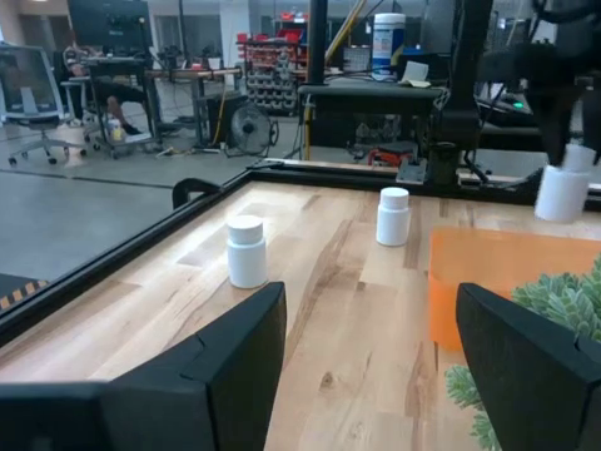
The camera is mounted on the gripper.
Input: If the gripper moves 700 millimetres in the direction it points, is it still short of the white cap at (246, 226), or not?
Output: no
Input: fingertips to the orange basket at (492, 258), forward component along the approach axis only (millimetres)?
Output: 288 millimetres
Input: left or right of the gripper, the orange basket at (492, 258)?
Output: right
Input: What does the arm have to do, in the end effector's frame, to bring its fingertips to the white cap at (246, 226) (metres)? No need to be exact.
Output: 0.10 metres to the left, then 0.08 metres down, then 0.30 metres forward
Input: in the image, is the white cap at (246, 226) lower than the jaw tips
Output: no
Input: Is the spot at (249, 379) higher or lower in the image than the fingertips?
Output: lower
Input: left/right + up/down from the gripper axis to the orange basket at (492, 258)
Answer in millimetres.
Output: 151 millimetres to the right, then 116 millimetres down
